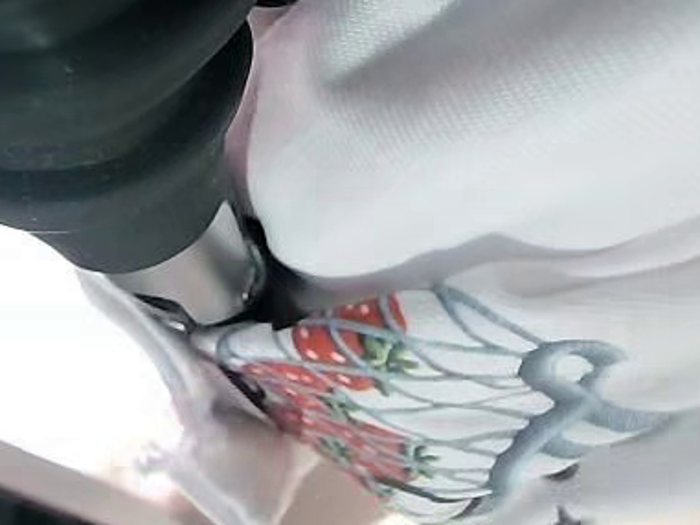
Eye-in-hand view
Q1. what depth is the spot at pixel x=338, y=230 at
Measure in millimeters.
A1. 78mm

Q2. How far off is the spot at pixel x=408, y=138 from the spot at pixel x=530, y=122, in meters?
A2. 0.013m

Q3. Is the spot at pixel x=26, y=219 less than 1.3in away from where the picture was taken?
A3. No

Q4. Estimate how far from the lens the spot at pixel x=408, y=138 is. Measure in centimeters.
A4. 6.7cm

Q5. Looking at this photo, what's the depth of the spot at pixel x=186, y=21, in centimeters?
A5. 5.5cm

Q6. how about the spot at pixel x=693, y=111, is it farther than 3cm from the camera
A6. Yes

